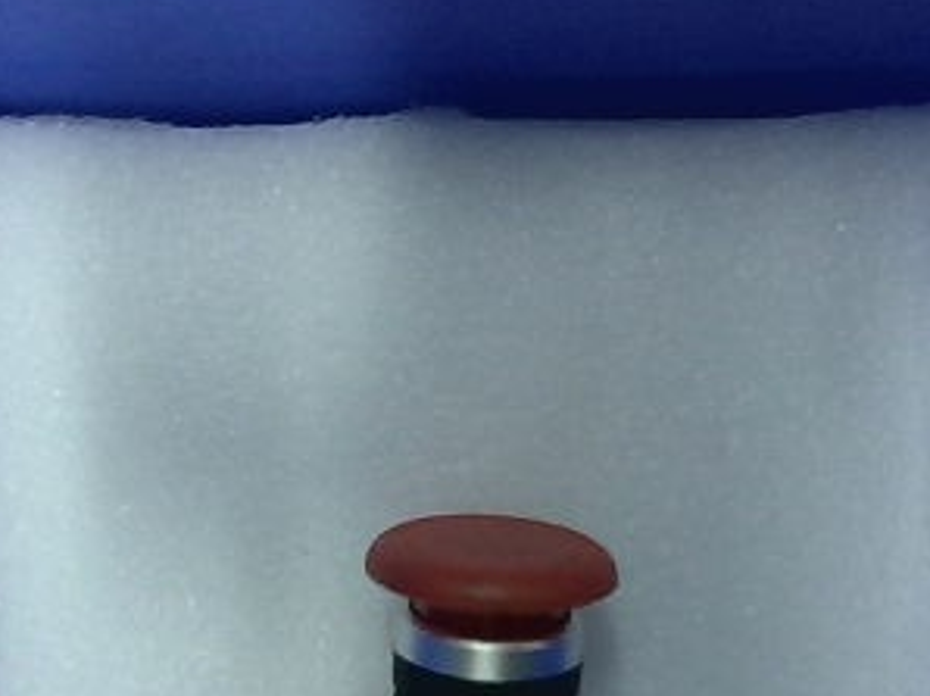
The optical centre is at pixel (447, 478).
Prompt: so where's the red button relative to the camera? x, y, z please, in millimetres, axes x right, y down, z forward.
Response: (4, 14, 206)

